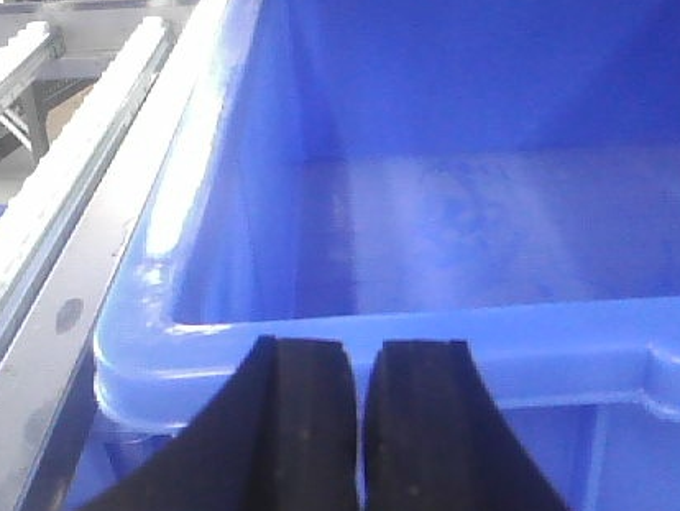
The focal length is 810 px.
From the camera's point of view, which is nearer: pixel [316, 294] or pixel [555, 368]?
pixel [555, 368]

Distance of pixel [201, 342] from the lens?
around 18.5 cm

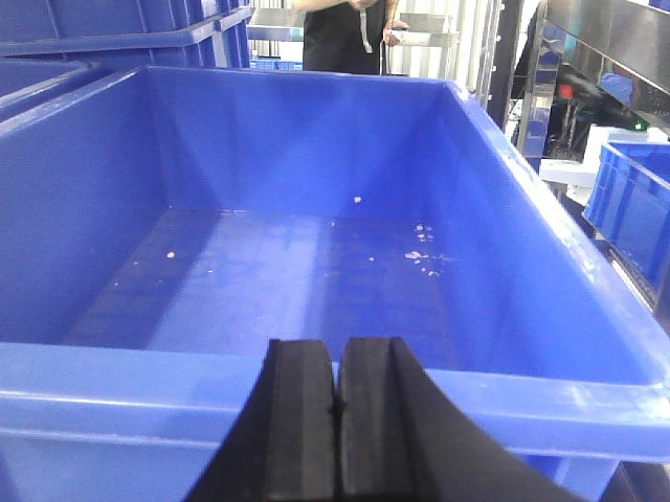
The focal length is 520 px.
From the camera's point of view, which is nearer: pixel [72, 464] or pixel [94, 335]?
pixel [72, 464]

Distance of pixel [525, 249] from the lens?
around 27.6 cm

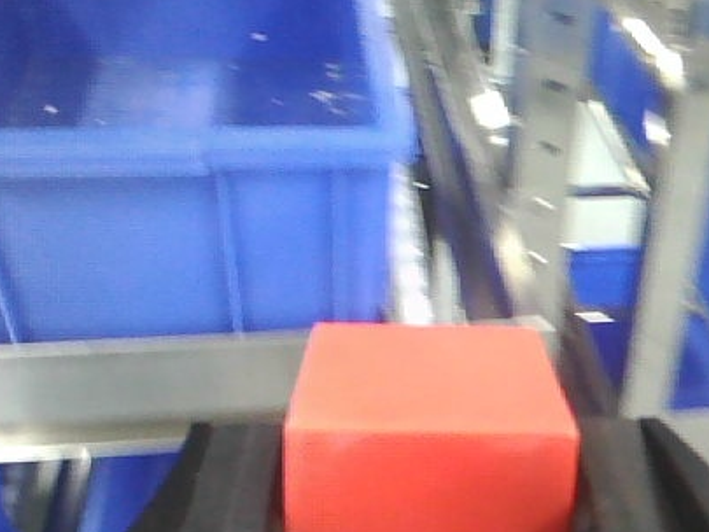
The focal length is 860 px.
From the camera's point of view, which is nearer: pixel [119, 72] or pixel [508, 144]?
pixel [508, 144]

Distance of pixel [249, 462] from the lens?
around 10.2 cm

